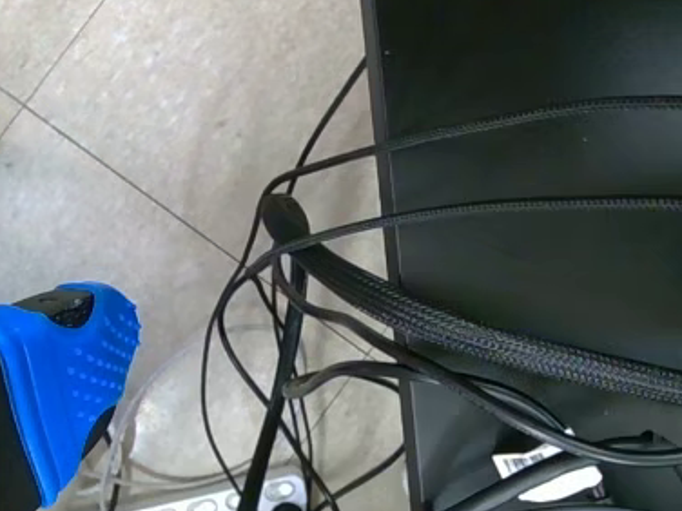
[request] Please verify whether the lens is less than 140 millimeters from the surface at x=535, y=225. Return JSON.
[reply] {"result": false}
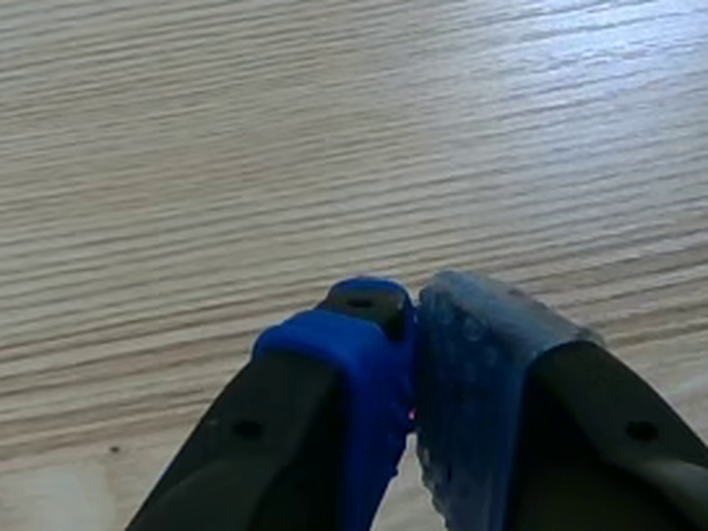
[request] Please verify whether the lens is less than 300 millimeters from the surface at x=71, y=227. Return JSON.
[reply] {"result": true}
